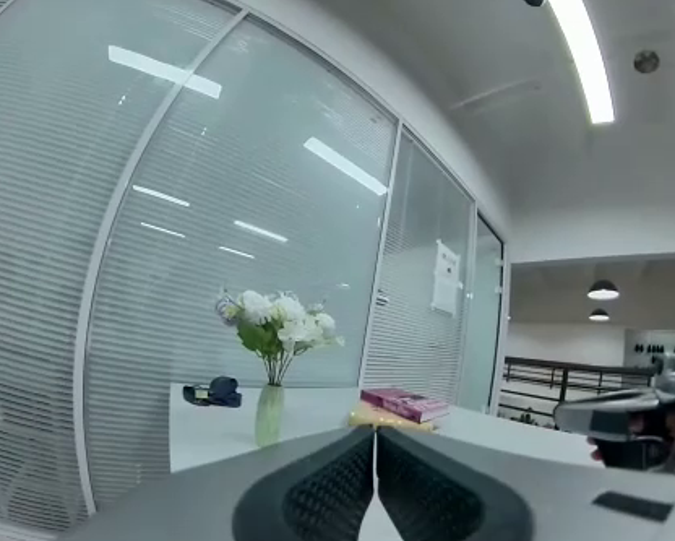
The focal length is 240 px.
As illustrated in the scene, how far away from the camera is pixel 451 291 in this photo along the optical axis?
1751mm

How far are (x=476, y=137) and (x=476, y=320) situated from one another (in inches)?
81.81

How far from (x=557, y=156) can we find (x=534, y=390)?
3.151 meters

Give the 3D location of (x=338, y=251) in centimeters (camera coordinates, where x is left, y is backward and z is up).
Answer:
(-0.3, -115.4, 9.1)

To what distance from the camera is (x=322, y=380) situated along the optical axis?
1.012m

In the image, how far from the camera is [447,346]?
5.419 feet

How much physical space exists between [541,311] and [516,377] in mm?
1556

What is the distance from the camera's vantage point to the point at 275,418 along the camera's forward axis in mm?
419

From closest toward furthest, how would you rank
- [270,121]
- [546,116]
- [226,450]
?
1. [226,450]
2. [270,121]
3. [546,116]

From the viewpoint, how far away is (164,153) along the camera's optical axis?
2.531ft

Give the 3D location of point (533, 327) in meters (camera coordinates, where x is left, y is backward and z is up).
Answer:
(-3.493, -3.484, -0.939)

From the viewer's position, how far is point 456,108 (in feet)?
6.689

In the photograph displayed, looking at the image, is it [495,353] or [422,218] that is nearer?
[422,218]

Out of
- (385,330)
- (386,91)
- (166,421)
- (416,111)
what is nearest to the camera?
(166,421)

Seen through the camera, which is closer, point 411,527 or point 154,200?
point 411,527

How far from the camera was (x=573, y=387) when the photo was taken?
6.549ft

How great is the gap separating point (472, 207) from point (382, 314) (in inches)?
62.76

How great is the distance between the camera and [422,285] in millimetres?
1522

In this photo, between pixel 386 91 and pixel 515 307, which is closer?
pixel 386 91

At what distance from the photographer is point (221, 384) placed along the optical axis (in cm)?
64.9

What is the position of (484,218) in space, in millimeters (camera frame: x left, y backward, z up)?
(-1523, -2311, 591)

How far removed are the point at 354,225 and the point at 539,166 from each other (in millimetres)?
3237

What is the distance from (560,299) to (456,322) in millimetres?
3120
